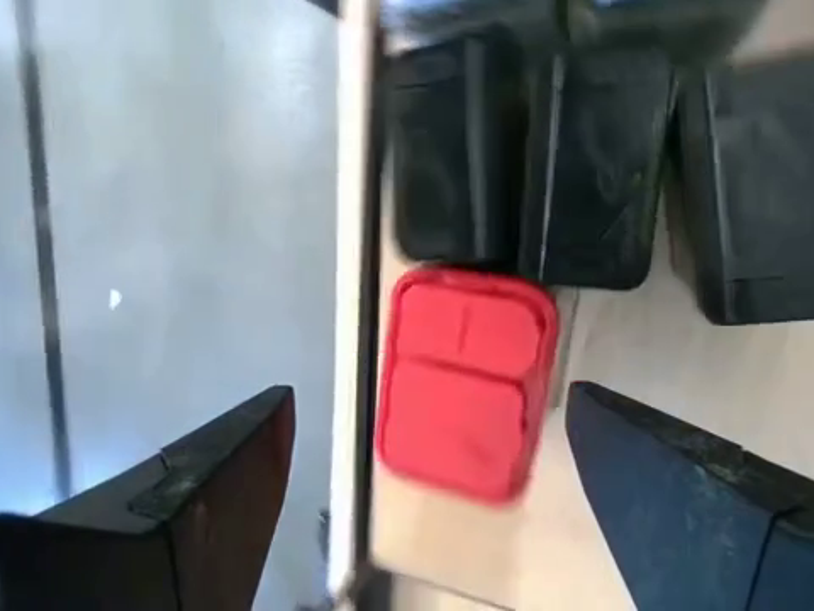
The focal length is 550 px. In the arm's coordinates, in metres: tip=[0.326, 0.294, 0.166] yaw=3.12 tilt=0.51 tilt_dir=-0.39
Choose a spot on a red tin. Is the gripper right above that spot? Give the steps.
Red tin: pixel (465, 382)
Going straight down, the gripper lands at: (486, 364)
Gap right in the picture ≈ -0.005 m
Gap up in the picture ≈ -0.005 m
Picture right, in the arm's axes = (cos(yaw), sin(yaw)) = (cos(3.12), sin(3.12)) = (-1.000, 0.022)
Picture up, in the arm's axes = (-sin(yaw), cos(yaw)) = (-0.022, -1.000)
Move = gap right × picture right + gap up × picture up = -0.005 × (-1.000, 0.022) + (-0.005) × (-0.022, -1.000) = (0.005, 0.005) m
New position = tip + move = (0.326, 0.294) + (0.005, 0.005) = (0.331, 0.299) m
Length of the move = √(0.005² + 0.005²) = 0.007 m
Lined up (within 0.02 m)? 0.007 < 0.02, so yes
